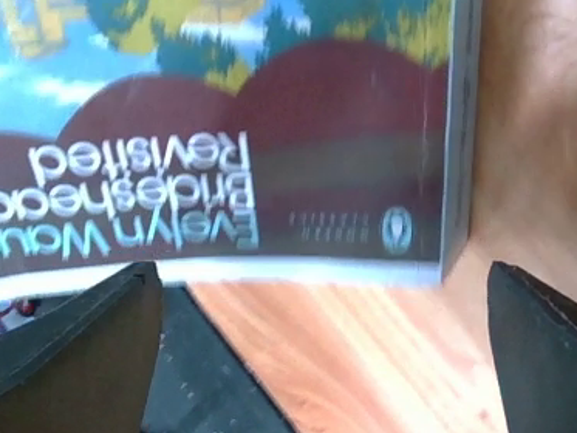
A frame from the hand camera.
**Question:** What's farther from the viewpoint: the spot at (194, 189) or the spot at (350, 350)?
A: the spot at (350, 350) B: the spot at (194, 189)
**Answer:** A

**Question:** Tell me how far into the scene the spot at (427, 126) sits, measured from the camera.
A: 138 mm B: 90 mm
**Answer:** A

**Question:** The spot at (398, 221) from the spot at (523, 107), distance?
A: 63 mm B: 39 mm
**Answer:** B

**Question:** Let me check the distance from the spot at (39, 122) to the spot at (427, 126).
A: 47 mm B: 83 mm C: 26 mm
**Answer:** B

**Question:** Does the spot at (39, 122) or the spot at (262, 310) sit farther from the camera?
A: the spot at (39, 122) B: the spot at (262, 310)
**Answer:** B

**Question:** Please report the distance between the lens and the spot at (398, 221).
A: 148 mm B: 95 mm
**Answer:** A

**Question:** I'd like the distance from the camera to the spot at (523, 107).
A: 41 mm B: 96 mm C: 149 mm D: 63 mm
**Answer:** C

